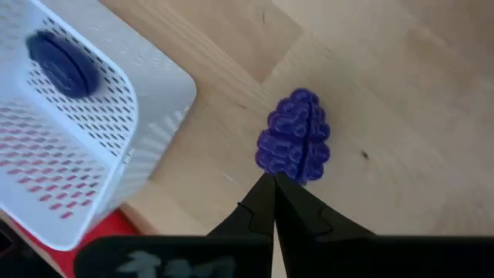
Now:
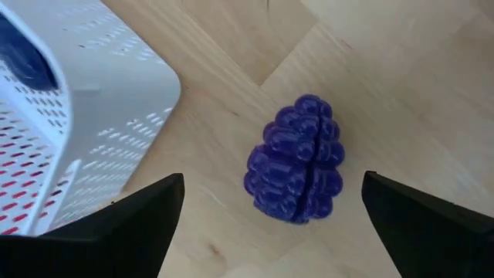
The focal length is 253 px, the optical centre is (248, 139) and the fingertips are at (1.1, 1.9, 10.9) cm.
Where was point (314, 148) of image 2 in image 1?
[307, 127]
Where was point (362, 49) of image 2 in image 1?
[339, 52]
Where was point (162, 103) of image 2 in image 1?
[183, 102]
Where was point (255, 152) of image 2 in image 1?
[263, 135]
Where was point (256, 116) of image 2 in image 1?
[260, 108]
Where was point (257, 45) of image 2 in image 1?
[256, 52]
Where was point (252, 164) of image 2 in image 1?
[262, 144]
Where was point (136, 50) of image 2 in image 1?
[163, 62]
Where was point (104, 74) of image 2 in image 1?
[151, 83]
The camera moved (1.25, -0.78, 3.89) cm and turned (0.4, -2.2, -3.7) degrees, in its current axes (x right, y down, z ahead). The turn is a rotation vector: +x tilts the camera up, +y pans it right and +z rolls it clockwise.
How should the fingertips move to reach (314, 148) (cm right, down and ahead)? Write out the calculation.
Match in image 1: (307, 127)
Lens distortion: small
Corrected for the turn = (307, 127) rotated by (-0.4, 2.2, 3.7) degrees = (318, 133)
Disparity in y = 133 - 148 = -15 px
Pixels from centre = 133 - 139 = -6 px
Depth = (focal length · move down - pixels from centre · move ahead) / disparity = (253 · (-0.78) - (-6) · 3.89) / (-15) = (-197.34 - (-23.34)) / (-15) = -174 / (-15) = 11.6 cm
Right of the camera = (x - centre x) · depth / focal length = (314 - 248) · 11.6 / 253 = 3.0 cm
Down from the camera = (y - centre y) · depth / focal length = (148 - 139) · 11.6 / 253 = 0.4 cm
From the fingertips = (right, down, depth) - fingertips = (3.0, 0.4, 11.6) - (1.1, 1.9, 10.9) = (1.9, -1.5, 0.7) cm
Would the fingertips close on that exact spot? maybe
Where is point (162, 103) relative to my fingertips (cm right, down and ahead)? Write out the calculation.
Match in image 1: (183, 102)
Lens distortion: small
Corrected for the turn = (183, 102) rotated by (-0.4, 2.2, 3.7) degrees = (196, 100)
Disparity in x = 196 - 162 = 34 px
Pixels from centre = 196 - 248 = -52 px
Depth = (focal length · move right - pixels from centre · move ahead) / disparity = (253 · 1.25 - (-52) · 3.89) / 34 = (316.25 - (-202.28)) / 34 = 518.53 / 34 = 15.3 cm
Right of the camera = (x - centre x) · depth / focal length = (162 - 248) · 15.3 / 253 = -5.2 cm
Down from the camera = (y - centre y) · depth / focal length = (103 - 139) · 15.3 / 253 = -2.2 cm
From the fingertips = (right, down, depth) - fingertips = (-5.2, -2.2, 15.3) - (1.1, 1.9, 10.9) = (-6.3, -4.1, 4.4) cm
Would the fingertips close on that exact spot? no
